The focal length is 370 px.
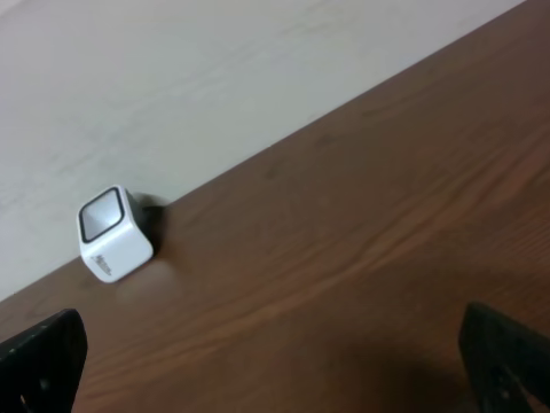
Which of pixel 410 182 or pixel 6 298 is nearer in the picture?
pixel 410 182

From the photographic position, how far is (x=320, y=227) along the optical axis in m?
0.41

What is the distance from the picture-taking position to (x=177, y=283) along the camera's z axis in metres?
0.45

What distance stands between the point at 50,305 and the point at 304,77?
21.01 inches

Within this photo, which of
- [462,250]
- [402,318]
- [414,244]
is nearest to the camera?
[402,318]

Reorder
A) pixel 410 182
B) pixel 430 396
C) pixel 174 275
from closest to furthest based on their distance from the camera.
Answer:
1. pixel 430 396
2. pixel 410 182
3. pixel 174 275

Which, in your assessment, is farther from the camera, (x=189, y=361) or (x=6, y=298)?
(x=6, y=298)

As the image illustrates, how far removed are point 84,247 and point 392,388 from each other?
435mm

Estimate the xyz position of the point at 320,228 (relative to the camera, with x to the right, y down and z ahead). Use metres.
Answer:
(0.049, 0.024, 0.407)

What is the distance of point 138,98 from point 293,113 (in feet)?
0.81

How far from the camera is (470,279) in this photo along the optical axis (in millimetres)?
277

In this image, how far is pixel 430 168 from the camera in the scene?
1.292ft

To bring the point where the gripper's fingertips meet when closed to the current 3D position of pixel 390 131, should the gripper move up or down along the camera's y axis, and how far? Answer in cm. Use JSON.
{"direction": "up", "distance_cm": 13.3}

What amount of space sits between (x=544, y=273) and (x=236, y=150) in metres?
0.47

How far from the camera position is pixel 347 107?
1.995 ft

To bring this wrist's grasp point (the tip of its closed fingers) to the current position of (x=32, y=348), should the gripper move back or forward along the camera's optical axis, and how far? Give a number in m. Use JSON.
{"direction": "back", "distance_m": 0.020}

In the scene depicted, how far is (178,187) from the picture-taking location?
0.64m

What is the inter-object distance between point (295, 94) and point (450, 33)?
26.8cm

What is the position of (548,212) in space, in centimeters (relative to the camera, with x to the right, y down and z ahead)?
(21.0, 0.5, 28.8)

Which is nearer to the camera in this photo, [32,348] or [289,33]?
[32,348]

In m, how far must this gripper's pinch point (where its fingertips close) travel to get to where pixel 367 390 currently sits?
0.19

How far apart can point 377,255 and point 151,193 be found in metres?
0.43

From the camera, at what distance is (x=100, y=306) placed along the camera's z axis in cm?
49.6

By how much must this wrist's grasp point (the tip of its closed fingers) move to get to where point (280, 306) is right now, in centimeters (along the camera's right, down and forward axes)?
(0.7, 5.9, 25.2)

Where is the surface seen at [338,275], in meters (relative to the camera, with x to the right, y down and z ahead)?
(0.058, 0.063, 0.341)

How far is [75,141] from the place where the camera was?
22.51 inches

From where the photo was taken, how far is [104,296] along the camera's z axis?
0.51 m
